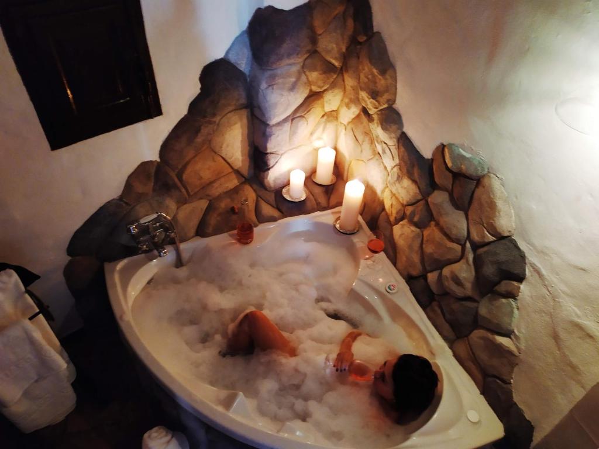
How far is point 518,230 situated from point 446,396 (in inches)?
26.2

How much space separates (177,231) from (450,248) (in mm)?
1187

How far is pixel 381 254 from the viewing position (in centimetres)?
198

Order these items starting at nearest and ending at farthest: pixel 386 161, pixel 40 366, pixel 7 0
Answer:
pixel 7 0, pixel 40 366, pixel 386 161

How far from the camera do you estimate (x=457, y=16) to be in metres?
1.28

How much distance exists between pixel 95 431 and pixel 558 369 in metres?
1.75

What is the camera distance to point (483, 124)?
130 centimetres

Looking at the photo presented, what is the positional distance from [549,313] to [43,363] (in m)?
1.61

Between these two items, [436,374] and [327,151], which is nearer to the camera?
[436,374]

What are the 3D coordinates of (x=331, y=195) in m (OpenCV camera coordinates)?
(0.17, -0.16, 2.27)

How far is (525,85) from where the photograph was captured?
3.73ft

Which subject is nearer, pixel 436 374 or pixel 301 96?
pixel 436 374

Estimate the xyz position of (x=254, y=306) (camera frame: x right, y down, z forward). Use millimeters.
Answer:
(-205, 377, 1935)

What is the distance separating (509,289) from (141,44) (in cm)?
145

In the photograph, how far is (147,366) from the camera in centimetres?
152

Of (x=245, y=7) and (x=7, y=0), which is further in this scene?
(x=245, y=7)

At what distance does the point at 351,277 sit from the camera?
198 cm

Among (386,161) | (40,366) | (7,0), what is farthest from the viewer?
(386,161)

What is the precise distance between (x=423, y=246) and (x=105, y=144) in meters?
1.28

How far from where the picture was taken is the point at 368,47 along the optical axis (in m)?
1.68

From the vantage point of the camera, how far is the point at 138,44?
1.42 metres

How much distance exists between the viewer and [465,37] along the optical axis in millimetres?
1273

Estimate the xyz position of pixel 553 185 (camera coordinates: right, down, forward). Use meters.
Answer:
(0.68, -0.11, 1.14)
